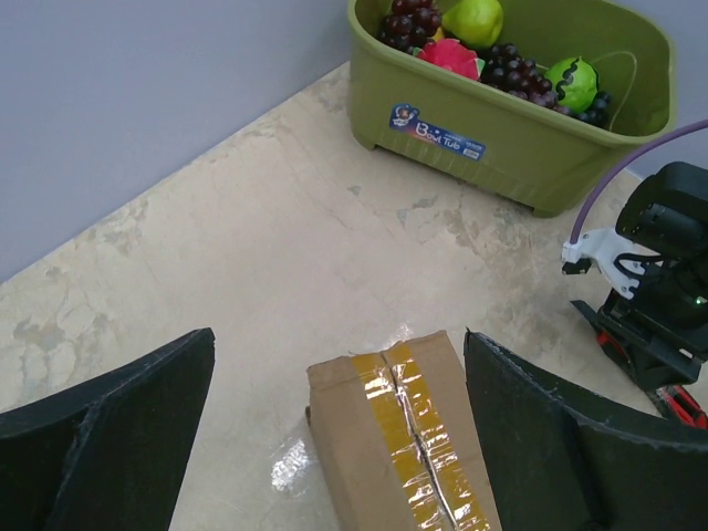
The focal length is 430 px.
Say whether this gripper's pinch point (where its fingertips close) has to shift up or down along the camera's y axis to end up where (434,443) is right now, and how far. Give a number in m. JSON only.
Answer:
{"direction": "down", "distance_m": 0.092}

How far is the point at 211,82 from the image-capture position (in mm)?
501

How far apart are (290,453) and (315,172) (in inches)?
13.56

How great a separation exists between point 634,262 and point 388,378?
27.9 cm

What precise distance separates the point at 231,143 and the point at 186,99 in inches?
3.72

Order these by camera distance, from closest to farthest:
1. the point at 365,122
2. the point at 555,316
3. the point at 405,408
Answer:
1. the point at 405,408
2. the point at 555,316
3. the point at 365,122

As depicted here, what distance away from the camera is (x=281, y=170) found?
563 millimetres

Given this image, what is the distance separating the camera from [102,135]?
0.432m

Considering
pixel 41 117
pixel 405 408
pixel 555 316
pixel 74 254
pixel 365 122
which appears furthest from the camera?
pixel 365 122

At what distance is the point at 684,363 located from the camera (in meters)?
0.398

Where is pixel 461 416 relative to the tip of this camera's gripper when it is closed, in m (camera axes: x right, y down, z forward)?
(0.079, 0.079, 0.154)

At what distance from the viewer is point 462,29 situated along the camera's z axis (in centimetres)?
59.4

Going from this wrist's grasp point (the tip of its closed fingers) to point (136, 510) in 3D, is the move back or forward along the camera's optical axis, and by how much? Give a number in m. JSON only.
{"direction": "back", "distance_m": 0.052}

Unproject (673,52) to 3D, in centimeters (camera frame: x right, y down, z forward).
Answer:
(38.3, -26.6, 52.4)

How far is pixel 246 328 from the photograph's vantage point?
454mm

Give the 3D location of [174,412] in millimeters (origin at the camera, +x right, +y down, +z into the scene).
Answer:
(-50, 38, 115)

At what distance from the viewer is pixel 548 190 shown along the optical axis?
0.527m

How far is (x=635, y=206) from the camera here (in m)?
0.349

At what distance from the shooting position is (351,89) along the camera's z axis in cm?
54.5

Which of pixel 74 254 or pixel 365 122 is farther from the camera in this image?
pixel 365 122

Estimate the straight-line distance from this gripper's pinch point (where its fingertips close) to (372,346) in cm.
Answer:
32.2

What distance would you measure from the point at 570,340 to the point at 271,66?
1.667ft

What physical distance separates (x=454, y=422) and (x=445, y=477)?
0.121 feet

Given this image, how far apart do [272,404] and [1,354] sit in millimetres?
262

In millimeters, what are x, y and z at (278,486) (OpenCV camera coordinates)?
(-75, 196, 387)

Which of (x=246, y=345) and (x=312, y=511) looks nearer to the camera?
(x=312, y=511)
